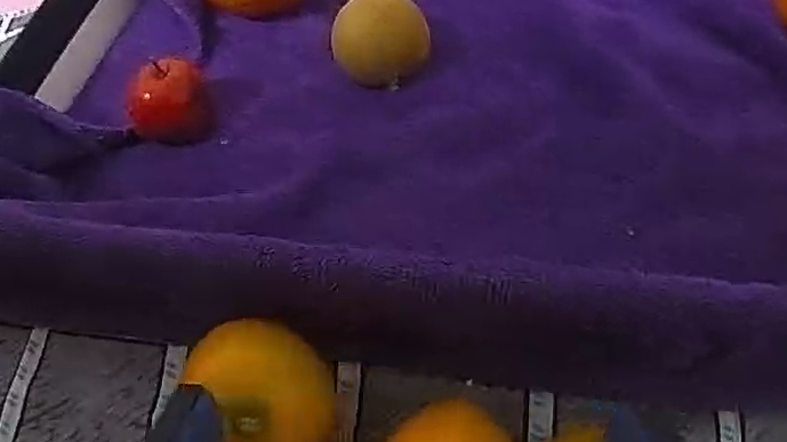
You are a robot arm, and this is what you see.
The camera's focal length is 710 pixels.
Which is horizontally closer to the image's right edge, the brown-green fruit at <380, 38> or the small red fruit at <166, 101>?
the brown-green fruit
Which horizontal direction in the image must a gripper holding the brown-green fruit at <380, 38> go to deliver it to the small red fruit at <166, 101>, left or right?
left
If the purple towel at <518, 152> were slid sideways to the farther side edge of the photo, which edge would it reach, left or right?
left
